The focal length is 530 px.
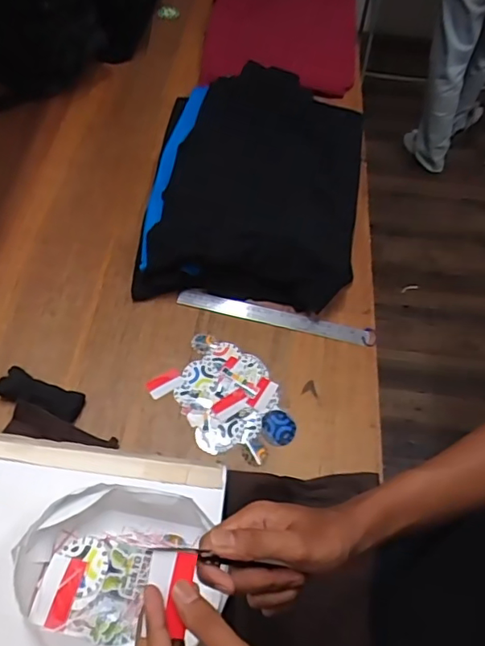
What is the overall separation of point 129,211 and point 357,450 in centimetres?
59.5

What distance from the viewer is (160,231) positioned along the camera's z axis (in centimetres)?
89.8

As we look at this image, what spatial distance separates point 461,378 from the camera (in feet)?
5.803

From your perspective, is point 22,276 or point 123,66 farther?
point 123,66

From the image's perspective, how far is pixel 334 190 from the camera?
1024 mm

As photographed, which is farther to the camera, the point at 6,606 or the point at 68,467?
the point at 68,467

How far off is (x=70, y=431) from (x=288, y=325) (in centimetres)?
38.7

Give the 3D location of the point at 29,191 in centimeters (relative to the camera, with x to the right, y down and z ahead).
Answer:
(-42.5, -26.2, 105.2)

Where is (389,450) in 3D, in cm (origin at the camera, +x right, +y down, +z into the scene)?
(44.6, 38.7, 159.2)

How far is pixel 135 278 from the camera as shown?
2.905ft

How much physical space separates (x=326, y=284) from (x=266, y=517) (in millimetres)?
566

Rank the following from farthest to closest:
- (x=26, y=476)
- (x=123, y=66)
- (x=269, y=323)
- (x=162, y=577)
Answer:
1. (x=123, y=66)
2. (x=269, y=323)
3. (x=26, y=476)
4. (x=162, y=577)

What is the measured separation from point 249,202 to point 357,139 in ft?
1.274

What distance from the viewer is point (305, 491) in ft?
2.388

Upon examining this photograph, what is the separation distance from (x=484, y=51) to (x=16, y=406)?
2.140m

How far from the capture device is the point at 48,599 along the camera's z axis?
1.651ft

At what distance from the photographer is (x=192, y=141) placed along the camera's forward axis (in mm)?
972

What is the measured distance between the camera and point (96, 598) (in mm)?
503

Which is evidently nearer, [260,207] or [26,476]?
[26,476]

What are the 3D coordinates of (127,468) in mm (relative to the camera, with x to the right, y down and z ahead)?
(-128, 163, 581)

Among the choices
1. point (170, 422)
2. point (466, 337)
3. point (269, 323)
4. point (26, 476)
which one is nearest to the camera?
point (26, 476)

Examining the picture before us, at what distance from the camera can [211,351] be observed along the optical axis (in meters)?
0.855

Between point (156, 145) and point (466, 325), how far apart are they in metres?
1.311
